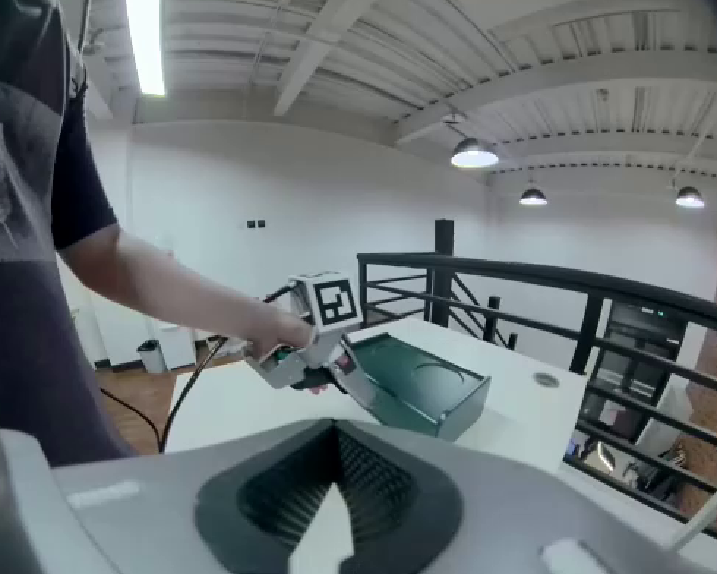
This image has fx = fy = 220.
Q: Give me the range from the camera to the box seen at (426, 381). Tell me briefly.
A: Roughly 1.1 feet from the viewpoint.
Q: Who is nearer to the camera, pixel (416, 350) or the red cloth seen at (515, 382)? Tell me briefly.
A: I'd need a view that shows the red cloth, and this one doesn't.
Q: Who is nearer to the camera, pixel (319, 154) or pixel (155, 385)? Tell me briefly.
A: Closer: pixel (155, 385)
